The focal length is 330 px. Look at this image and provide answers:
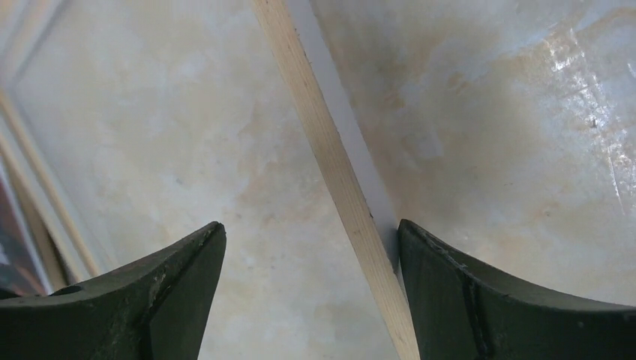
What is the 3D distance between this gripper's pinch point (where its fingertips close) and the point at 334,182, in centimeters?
2.4

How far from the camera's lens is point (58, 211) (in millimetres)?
333

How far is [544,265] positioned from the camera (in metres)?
0.148

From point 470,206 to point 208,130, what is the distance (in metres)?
0.162

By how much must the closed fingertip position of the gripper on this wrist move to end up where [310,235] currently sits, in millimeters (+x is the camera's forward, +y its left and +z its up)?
(52, 1, -12)

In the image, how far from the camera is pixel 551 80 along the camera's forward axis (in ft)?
0.413

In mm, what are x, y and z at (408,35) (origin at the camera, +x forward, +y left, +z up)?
(143, -40, 65)

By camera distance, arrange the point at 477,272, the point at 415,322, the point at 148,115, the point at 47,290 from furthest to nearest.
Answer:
the point at 47,290, the point at 148,115, the point at 415,322, the point at 477,272

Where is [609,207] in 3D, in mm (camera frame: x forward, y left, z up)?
(130, -119, -10)

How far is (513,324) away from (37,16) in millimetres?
356

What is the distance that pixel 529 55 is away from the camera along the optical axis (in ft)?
0.415

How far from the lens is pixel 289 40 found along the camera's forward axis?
15.0cm

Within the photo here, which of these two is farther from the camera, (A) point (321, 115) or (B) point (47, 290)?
(B) point (47, 290)

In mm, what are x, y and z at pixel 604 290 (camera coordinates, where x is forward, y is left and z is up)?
(140, -125, -47)

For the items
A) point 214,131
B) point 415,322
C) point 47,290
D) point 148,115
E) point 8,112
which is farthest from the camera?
point 47,290

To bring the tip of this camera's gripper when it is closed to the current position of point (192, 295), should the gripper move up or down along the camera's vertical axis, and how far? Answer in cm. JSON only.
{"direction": "down", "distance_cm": 1.7}

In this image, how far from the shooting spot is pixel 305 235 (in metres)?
0.203

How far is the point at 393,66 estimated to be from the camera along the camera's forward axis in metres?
0.150

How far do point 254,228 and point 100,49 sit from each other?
0.172m

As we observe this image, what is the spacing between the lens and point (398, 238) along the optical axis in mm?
148

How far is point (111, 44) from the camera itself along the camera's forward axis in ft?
0.741

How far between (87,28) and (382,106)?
22.4 centimetres

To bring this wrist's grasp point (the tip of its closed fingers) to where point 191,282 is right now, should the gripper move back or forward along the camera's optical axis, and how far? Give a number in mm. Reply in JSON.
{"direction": "back", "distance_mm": 42}

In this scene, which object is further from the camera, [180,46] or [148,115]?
[148,115]

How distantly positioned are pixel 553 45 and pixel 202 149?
7.69 inches

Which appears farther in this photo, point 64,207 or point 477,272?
point 64,207

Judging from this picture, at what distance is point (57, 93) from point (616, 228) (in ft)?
1.255
